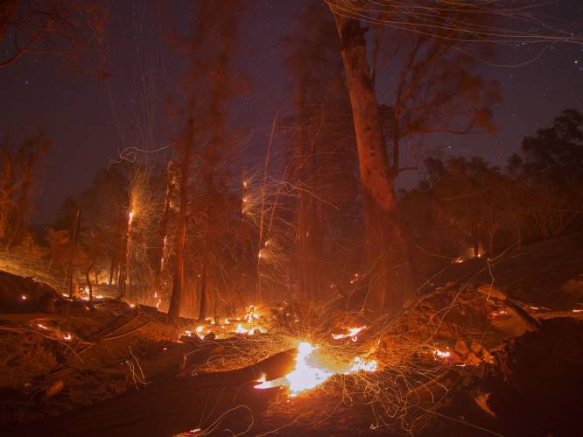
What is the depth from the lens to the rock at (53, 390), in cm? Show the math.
Edges: (45, 396), (64, 383)
Real size across the line of sight ≈ 35.9 cm
Size in the image = sqrt((64 - 45)^2 + (396 - 383)^2) = 23 px
Focal length ≈ 390 px
Depth = focal length * real size / size in the image = 390 * 35.9 / 23 = 608.7 cm
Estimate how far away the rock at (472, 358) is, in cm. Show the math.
Edges: (464, 361), (483, 361)
Real size across the line of sight ≈ 26.1 cm
Size in the image = 483 - 464 = 19 px
Depth = focal length * real size / size in the image = 390 * 26.1 / 19 = 535.7 cm
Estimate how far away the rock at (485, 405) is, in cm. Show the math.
Edges: (484, 393), (492, 417)
Real size across the line of sight ≈ 27.2 cm
Size in the image = sqrt((492 - 484)^2 + (417 - 393)^2) = 25 px
Depth = focal length * real size / size in the image = 390 * 27.2 / 25 = 424.3 cm
